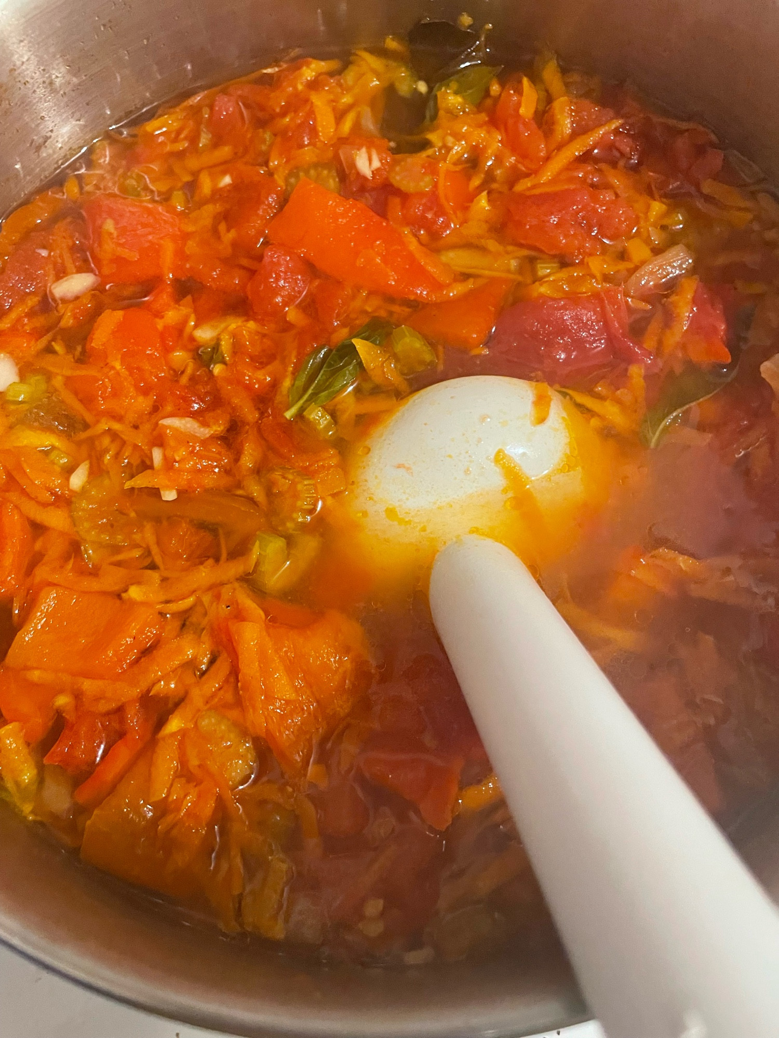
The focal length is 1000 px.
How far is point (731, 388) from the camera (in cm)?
28.0
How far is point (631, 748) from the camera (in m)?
0.178
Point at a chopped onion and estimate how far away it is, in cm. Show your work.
Location: (659, 272)
Opposite edges: (626, 292), (690, 252)
Size in the image = sqrt((690 - 626)^2 + (292 - 252)^2) = 75 px
Physical size: about 2.3 cm
Distance = focal length * physical size / size in the image = 1000 * 2.3 / 75 = 30.7 cm
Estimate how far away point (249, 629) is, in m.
0.249
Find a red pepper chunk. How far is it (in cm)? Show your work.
Location: (351, 244)
Opposite edges: (284, 206), (438, 294)
Size in the image = sqrt((438 - 284)^2 + (294 - 206)^2) = 177 px
Physical size: about 5.2 cm
Distance = focal length * physical size / size in the image = 1000 * 5.2 / 177 = 29.4 cm
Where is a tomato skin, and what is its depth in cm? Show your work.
Location: (563, 338)
Opposite edges: (488, 349), (627, 330)
Size in the image = sqrt((627 - 488)^2 + (349 - 330)^2) = 140 px
Physical size: about 4.0 cm
Distance = focal length * physical size / size in the image = 1000 * 4.0 / 140 = 28.6 cm
